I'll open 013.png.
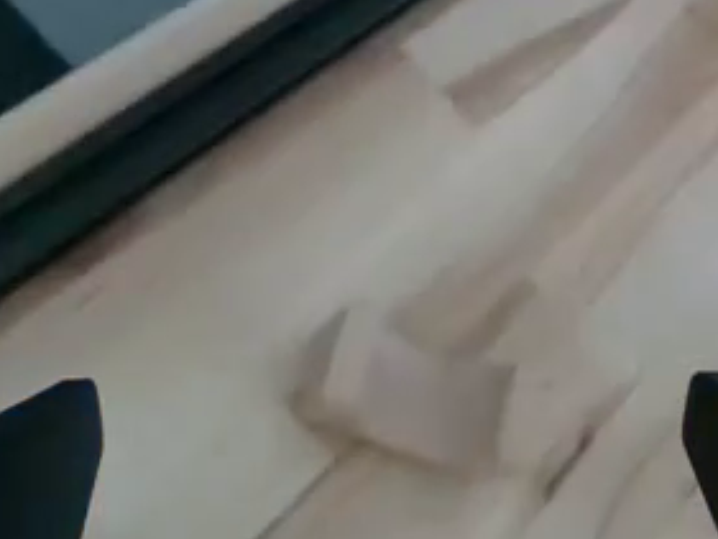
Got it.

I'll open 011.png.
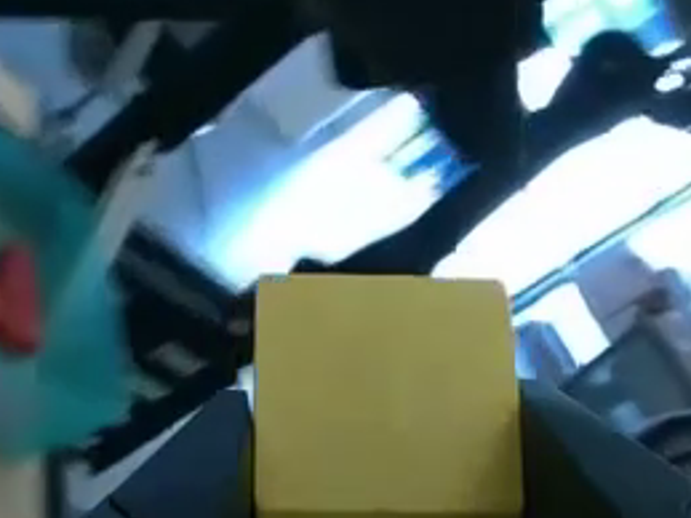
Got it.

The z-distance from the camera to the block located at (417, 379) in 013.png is 25.6 cm.
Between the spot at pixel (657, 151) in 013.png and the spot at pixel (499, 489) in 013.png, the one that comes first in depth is the spot at pixel (499, 489) in 013.png.
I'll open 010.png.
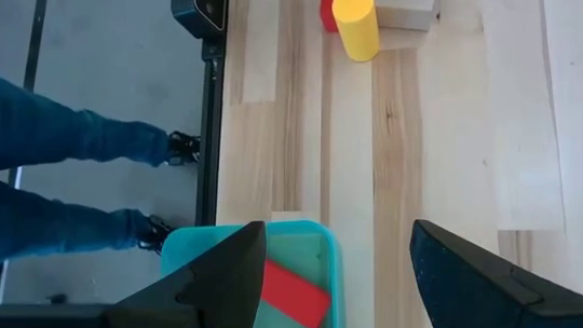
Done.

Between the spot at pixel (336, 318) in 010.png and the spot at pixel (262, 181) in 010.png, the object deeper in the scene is the spot at pixel (262, 181) in 010.png.
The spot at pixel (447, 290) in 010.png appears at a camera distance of 7.9 cm.
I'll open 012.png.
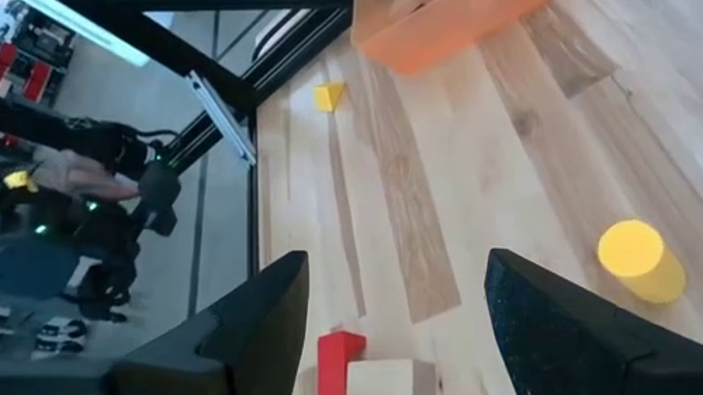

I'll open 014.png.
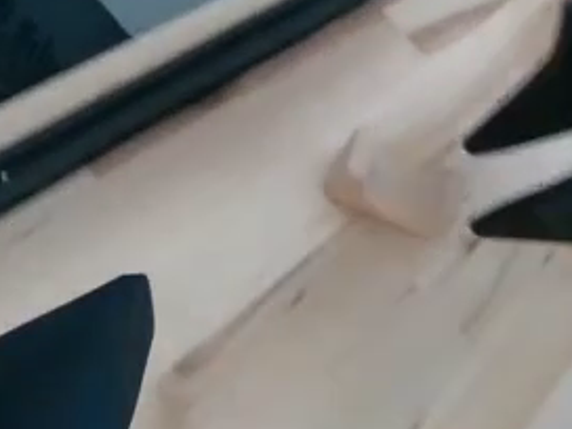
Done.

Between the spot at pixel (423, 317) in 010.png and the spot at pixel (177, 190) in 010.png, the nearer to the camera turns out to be the spot at pixel (423, 317) in 010.png.
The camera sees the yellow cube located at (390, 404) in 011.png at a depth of 10.1 cm.
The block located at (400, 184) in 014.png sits 36.4 cm from the camera.
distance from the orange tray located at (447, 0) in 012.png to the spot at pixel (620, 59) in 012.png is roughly 14.8 cm
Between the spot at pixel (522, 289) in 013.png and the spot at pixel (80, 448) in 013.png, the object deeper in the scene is the spot at pixel (522, 289) in 013.png.
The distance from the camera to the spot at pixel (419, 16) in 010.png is 27.9 cm.
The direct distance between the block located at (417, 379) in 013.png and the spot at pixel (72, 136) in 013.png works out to 12.5 cm.
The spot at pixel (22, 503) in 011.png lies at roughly 43.4 cm from the camera.
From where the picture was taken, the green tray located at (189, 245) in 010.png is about 25.8 cm away.
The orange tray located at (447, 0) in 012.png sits 39.4 cm from the camera.
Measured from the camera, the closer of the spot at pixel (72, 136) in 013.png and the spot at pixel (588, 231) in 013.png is the spot at pixel (72, 136) in 013.png.
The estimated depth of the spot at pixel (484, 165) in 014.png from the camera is 38.6 cm.
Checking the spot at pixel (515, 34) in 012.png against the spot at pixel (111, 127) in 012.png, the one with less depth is the spot at pixel (515, 34) in 012.png.
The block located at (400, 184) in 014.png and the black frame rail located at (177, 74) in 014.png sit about 12.9 cm from each other.
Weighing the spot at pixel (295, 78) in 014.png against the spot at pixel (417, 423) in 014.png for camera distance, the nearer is the spot at pixel (417, 423) in 014.png.
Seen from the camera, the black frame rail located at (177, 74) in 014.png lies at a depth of 33.5 cm.
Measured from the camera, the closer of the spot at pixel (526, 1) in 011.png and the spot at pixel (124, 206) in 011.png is the spot at pixel (526, 1) in 011.png.
